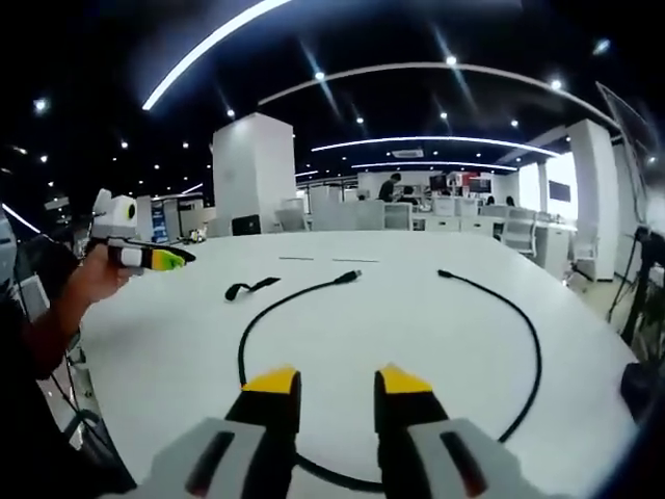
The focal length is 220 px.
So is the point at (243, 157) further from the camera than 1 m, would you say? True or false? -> True.
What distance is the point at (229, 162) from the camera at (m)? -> ~2.901 m.
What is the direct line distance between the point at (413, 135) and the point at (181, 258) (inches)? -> ~211.3 in.
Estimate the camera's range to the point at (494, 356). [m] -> ~0.159 m.
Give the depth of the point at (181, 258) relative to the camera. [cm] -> ~23.8 cm.
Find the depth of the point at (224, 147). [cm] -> ~285.0 cm.
